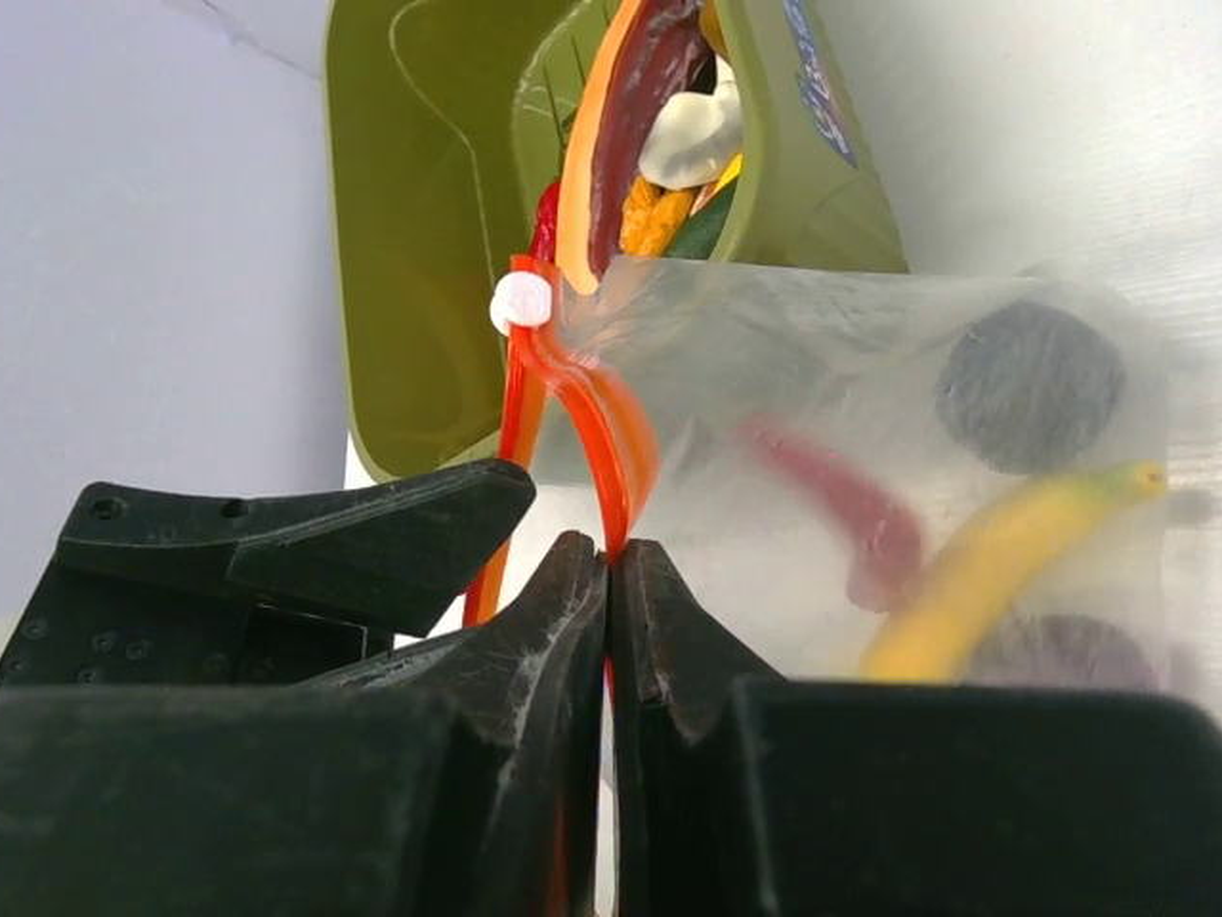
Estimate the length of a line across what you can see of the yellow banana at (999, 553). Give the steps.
True span: about 3.4 cm
Edges: (970, 520), (1026, 585)
Span in the image = sqrt((1026 - 970)^2 + (585 - 520)^2) = 86 px
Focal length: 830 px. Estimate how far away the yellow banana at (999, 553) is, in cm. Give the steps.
Depth = focal length * true span / span in the image = 830 * 3.4 / 86 = 32.8 cm
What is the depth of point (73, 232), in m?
0.664
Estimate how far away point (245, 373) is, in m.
0.752
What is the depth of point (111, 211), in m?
0.683
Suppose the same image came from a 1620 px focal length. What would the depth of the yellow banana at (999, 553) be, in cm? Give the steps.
Depth = focal length * true span / span in the image = 1620 * 3.4 / 86 = 64.0 cm
